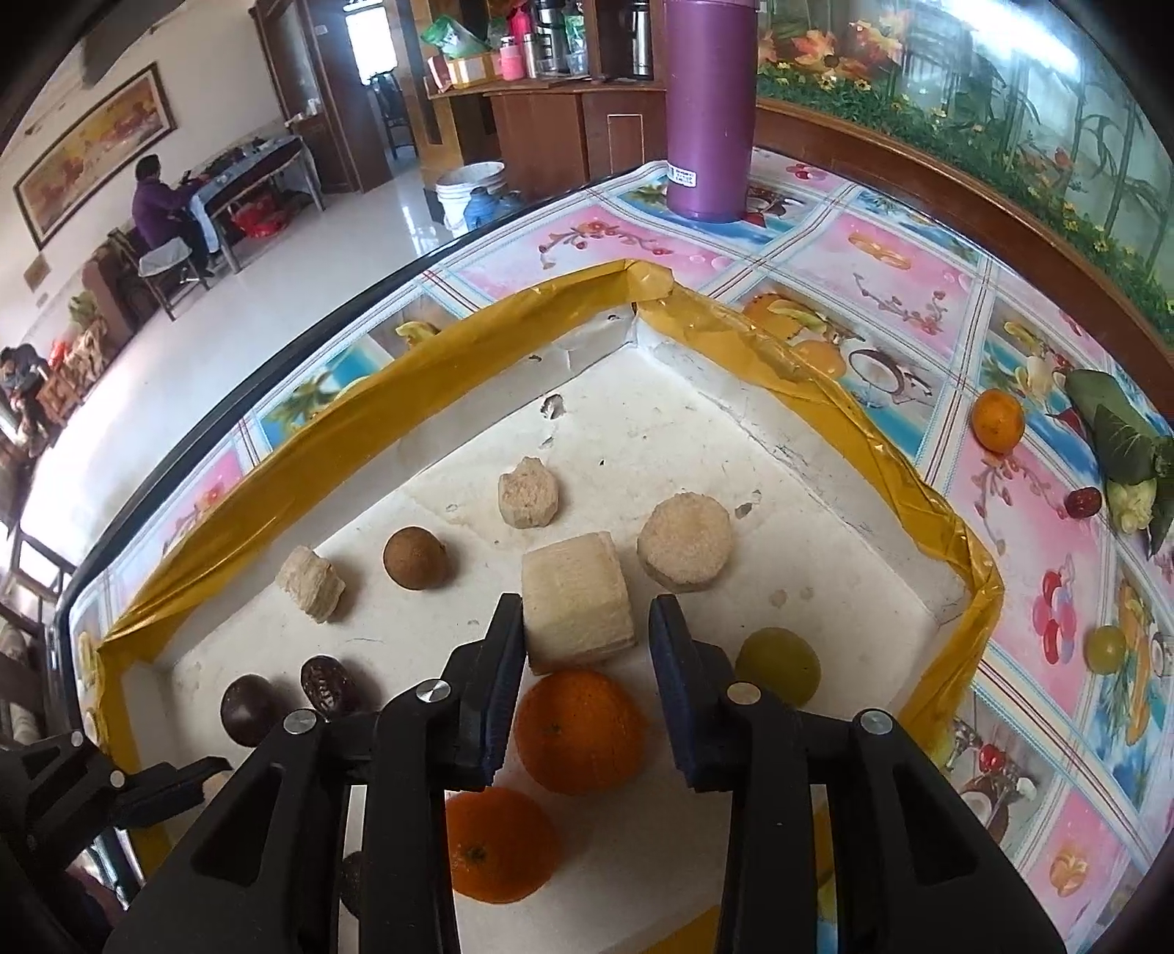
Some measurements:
For a robot that picked up the green fruit @ [778, 665], which way would it carry it to reach the beige cube @ [575, 602], left or right in the frame?
left

Is the beige cube @ [575, 602] less than 10 millimetres in width?
no

